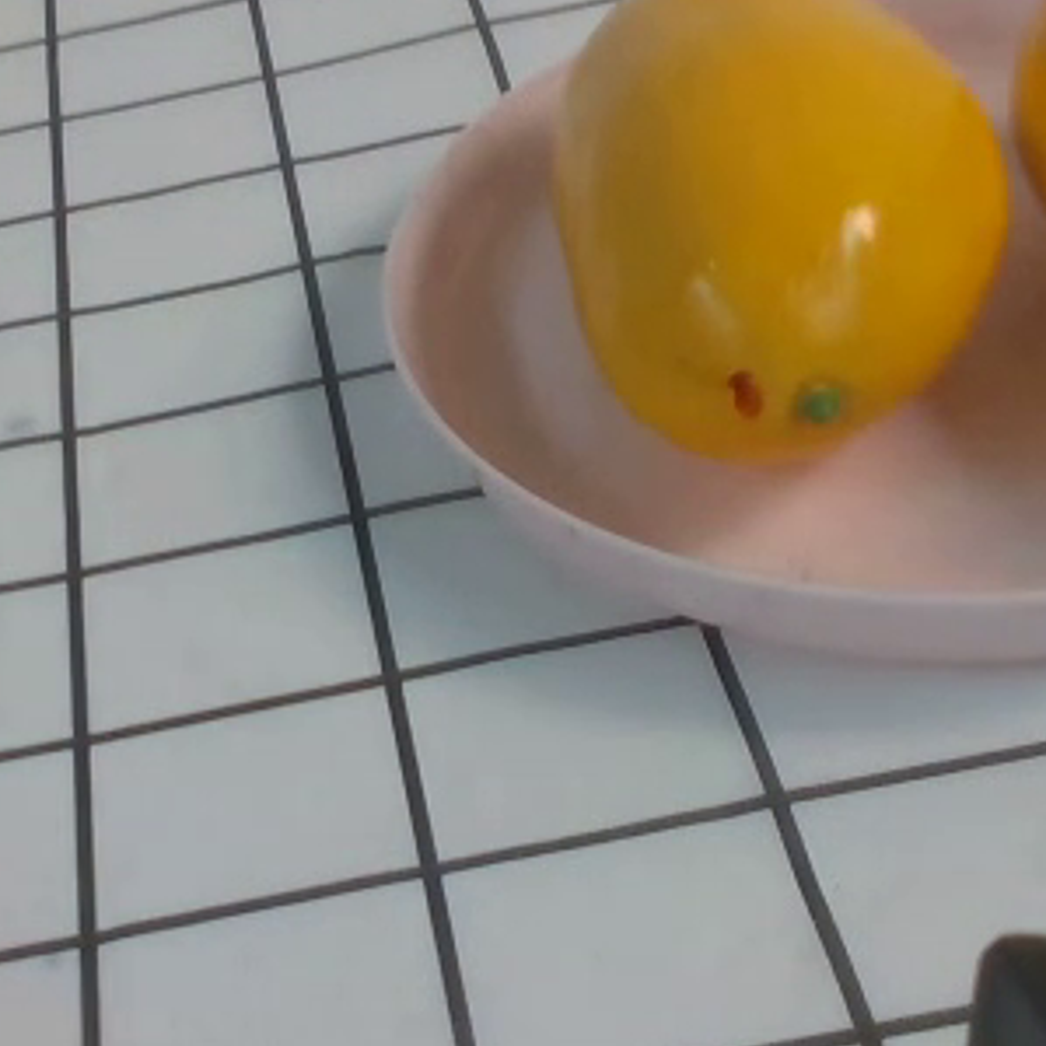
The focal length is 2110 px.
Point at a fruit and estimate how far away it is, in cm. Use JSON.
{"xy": [774, 166], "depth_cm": 30.5}
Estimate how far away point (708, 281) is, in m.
0.30
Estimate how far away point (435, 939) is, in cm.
29.2
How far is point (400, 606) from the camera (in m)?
0.34
